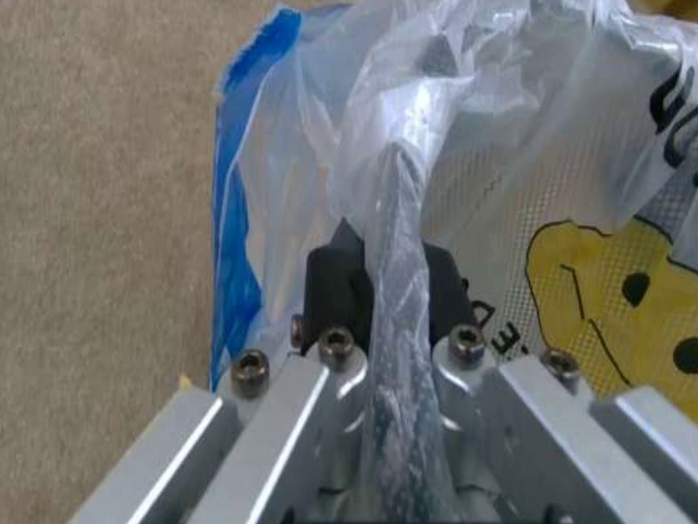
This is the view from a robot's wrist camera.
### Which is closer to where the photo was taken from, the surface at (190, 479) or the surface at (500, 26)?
The surface at (190, 479)

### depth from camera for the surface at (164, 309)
35.9 cm

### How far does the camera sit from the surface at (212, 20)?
43.1 cm

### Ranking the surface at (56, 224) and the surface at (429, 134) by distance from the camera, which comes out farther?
The surface at (56, 224)

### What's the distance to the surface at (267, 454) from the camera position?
7.2 cm

